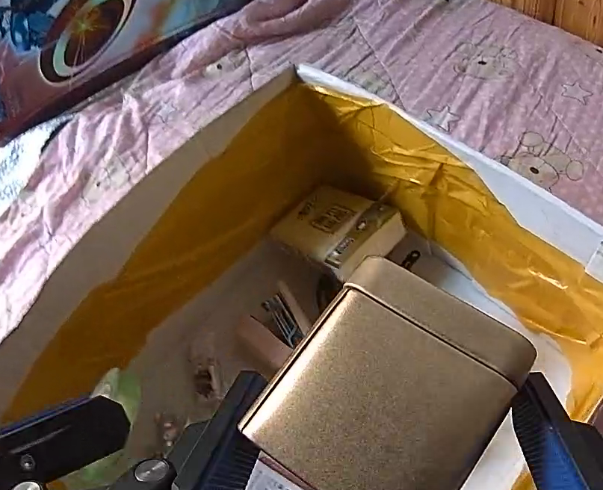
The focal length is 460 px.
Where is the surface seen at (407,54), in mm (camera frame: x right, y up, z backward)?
(95, 184, -406)

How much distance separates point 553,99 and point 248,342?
1.032 feet

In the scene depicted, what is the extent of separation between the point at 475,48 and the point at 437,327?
38.7 cm

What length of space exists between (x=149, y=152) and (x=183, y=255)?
8.02 inches

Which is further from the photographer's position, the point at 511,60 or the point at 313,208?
the point at 511,60

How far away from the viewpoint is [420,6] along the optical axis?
0.44 meters

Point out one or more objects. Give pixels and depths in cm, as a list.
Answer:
- gold tin [391, 418]: 8.4 cm

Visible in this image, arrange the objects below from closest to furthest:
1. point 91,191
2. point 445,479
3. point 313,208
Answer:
point 445,479
point 313,208
point 91,191

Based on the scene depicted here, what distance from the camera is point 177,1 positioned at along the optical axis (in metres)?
0.48

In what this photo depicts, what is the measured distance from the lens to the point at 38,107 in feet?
1.68

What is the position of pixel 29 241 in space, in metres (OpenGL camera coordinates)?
(-0.291, 0.006, -0.426)

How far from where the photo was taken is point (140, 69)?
51.2 cm

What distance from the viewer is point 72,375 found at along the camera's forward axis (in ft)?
0.86

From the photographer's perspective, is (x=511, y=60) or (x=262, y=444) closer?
(x=262, y=444)

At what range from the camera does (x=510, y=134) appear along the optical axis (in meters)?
0.33

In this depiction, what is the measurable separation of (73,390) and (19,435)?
6.76 inches

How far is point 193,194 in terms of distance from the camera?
0.26 m

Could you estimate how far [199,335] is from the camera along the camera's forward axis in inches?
12.24
